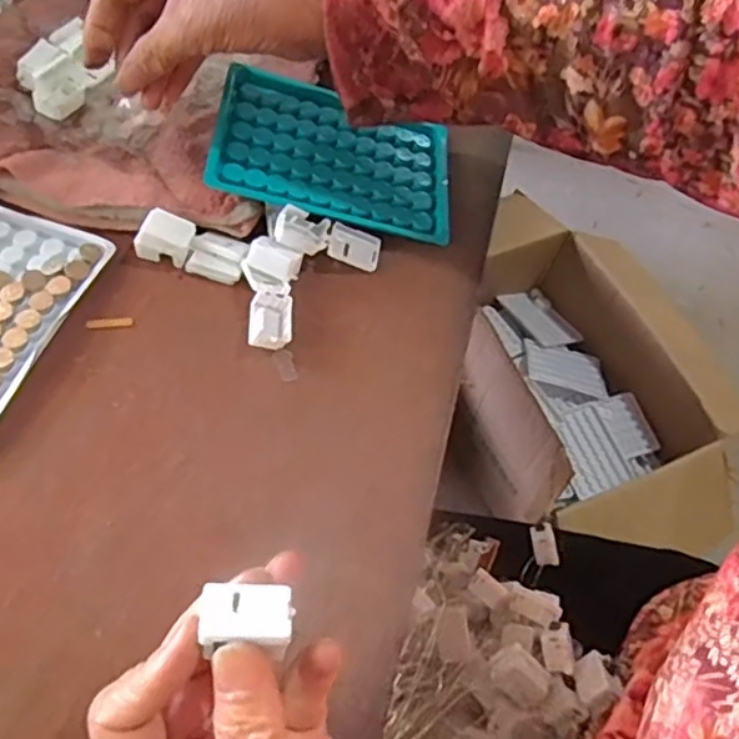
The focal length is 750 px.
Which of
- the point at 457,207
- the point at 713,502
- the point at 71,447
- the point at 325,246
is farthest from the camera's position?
the point at 713,502

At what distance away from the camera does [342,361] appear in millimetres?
360

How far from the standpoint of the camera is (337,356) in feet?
1.185

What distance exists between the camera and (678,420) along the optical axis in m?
1.088

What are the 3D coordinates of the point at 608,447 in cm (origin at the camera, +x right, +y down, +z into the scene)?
(35.1, 11.3, 111.9)

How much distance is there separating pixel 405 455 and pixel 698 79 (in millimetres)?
202

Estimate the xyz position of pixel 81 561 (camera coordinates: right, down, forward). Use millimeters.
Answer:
(-117, 78, 305)

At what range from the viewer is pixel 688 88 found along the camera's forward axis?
0.314 m

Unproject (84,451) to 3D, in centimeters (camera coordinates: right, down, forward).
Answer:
(-12.6, 3.6, 32.8)

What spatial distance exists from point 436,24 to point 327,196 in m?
0.104

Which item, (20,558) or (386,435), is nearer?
(20,558)

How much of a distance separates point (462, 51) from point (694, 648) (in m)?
0.264

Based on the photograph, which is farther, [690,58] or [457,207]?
[457,207]

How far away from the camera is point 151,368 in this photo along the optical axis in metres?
0.353

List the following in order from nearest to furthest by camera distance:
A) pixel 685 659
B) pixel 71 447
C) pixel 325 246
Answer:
pixel 685 659 → pixel 71 447 → pixel 325 246

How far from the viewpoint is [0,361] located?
1.113ft

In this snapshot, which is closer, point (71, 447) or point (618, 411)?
point (71, 447)

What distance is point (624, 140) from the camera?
339 mm

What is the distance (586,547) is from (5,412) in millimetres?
388

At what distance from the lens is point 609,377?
47.08 inches

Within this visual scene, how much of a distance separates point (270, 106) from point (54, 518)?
0.798 ft

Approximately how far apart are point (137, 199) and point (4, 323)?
9.1cm

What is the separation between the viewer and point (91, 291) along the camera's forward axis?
14.54 inches
